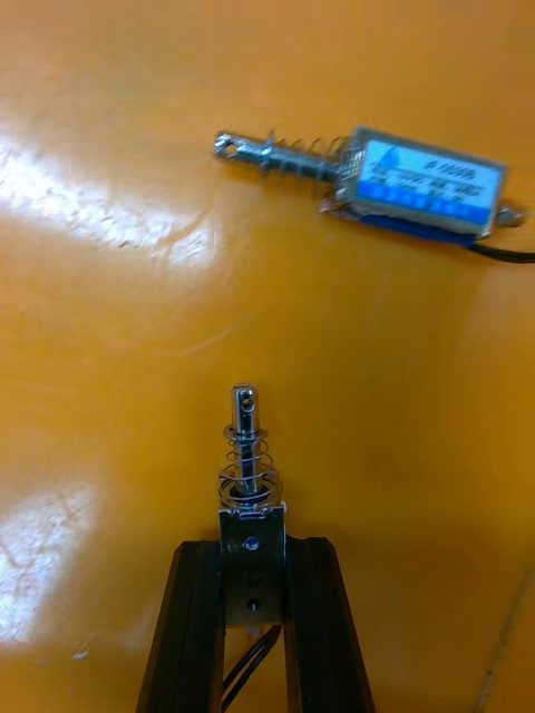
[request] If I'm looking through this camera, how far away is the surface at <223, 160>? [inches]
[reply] 3.6
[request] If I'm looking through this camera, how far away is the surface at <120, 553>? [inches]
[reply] 4.1
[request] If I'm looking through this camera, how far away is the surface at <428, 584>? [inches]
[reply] 4.4
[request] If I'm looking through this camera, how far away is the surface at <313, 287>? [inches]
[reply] 3.8
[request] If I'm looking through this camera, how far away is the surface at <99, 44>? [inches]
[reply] 3.4
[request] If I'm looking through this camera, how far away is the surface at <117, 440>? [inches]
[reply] 3.9
